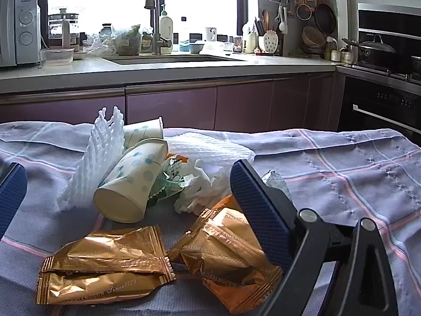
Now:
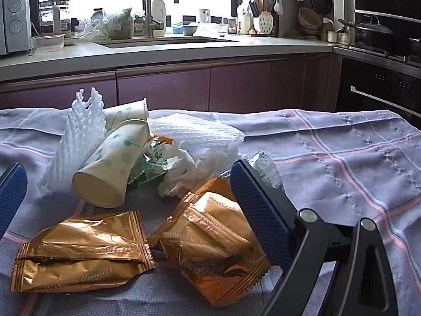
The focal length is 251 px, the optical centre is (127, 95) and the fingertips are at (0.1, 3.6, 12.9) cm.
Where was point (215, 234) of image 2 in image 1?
[234, 246]
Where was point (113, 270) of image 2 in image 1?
[137, 282]
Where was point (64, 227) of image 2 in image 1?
[88, 242]
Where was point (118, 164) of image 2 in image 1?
[140, 181]
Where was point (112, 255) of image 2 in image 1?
[135, 268]
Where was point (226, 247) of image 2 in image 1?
[245, 258]
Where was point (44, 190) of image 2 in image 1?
[63, 205]
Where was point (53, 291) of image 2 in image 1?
[78, 303]
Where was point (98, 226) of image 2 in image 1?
[120, 240]
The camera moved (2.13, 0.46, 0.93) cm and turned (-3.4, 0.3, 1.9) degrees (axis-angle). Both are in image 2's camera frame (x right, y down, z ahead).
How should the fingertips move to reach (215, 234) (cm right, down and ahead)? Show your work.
Match in image 1: (234, 246)
Lens distortion: too large to triangulate
Estimated depth: about 14.8 cm
Right of the camera: about 6.2 cm
Down from the camera: about 9.7 cm
From the fingertips = (right, down, depth) - fingertips = (6.2, 9.7, 14.8) - (0.1, 3.6, 12.9) = (6.1, 6.1, 1.9) cm
Between the fingers? no
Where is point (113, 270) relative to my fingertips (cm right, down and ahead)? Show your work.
Match in image 1: (137, 282)
Lens distortion: too large to triangulate
Estimated depth: about 15.0 cm
Right of the camera: about -1.0 cm
Down from the camera: about 12.8 cm
From the fingertips = (right, down, depth) - fingertips = (-1.0, 12.8, 15.0) - (0.1, 3.6, 12.9) = (-1.1, 9.2, 2.1) cm
Between the fingers? no
